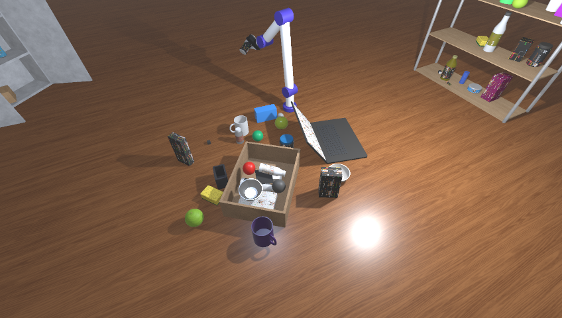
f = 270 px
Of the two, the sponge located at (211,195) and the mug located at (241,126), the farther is the mug.
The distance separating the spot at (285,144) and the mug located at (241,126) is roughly 1.0 feet.
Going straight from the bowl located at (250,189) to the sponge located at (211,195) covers 0.6 feet.
